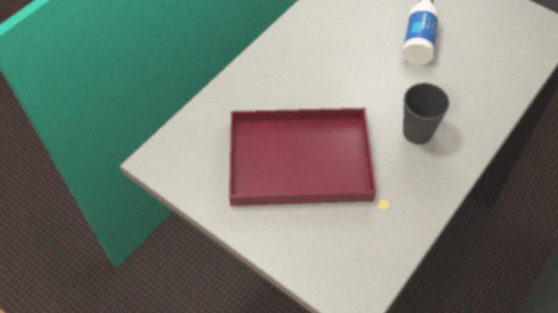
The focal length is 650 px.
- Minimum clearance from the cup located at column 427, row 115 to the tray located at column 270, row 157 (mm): 65
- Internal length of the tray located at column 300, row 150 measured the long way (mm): 245
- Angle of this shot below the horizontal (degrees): 58
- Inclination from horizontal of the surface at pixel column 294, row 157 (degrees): 0
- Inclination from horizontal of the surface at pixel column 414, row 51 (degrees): 90
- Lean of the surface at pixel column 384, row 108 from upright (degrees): 90
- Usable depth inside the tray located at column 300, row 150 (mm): 29
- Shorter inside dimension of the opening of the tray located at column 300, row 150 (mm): 175
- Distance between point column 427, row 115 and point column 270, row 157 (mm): 305
